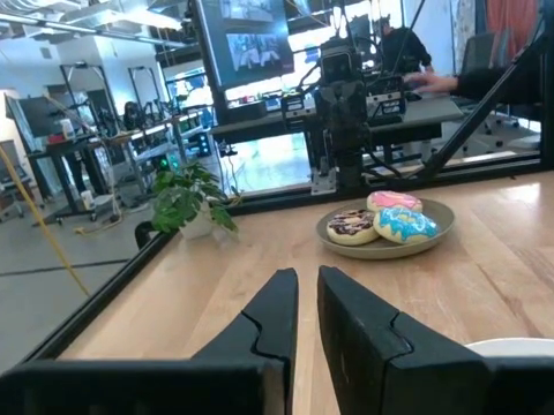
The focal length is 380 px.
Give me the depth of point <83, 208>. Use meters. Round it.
3.74 m

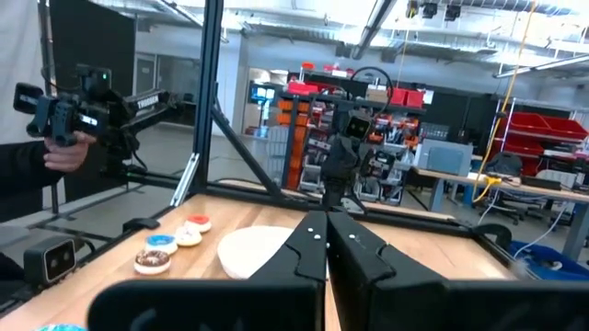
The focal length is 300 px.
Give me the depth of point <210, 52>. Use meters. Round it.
0.73 m

